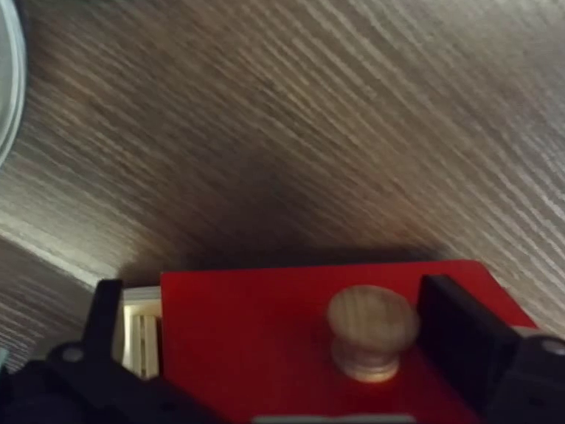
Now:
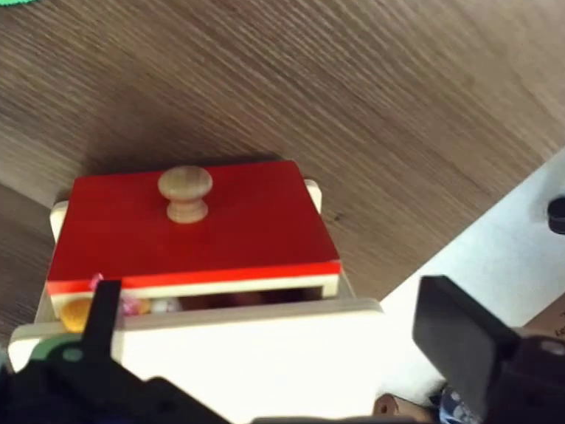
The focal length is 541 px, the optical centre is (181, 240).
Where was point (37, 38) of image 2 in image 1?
[126, 50]
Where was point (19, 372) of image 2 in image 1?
on the gripper
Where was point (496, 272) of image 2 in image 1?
hidden
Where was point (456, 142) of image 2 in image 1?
out of view
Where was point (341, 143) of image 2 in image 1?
[538, 221]
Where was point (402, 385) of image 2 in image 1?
hidden
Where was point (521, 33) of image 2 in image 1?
out of view
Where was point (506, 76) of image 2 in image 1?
out of view
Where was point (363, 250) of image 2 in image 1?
hidden
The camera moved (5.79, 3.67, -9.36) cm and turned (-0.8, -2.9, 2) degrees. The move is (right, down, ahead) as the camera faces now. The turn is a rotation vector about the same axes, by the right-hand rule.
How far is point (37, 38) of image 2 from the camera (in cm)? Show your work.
Same point in image 1: (126, 50)
Lens distortion: small
Corrected for the turn = (126, 50) rotated by (0.8, 2.9, -2) degrees = (147, 44)
Shift in x = 147 - 37 = 110 px
Pixels from centre = 147 - 181 = -34 px
Depth = (focal length × move right - pixels from centre × move ahead) / shift = (541 × 5.79 - (-34) × (-9.36)) / 110 = (3132.39 - 318.24) / 110 = 2814.15 / 110 = 25.6 cm
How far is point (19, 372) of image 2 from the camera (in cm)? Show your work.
Same point in image 1: it moves with the camera, so can't triangulate
Estimated depth ≈ 11.5 cm
